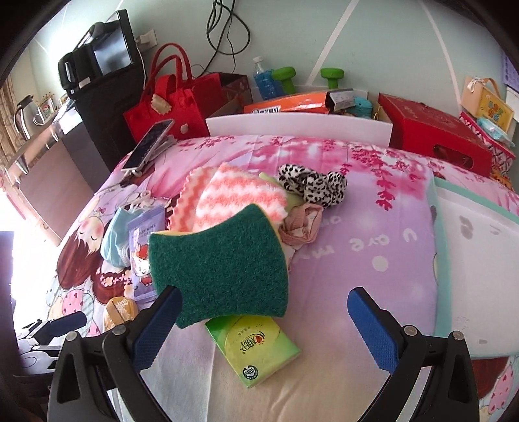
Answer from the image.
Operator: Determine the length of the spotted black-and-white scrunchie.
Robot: About 0.073 m
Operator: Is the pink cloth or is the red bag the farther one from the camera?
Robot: The red bag
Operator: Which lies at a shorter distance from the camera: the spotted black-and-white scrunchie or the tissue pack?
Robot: The tissue pack
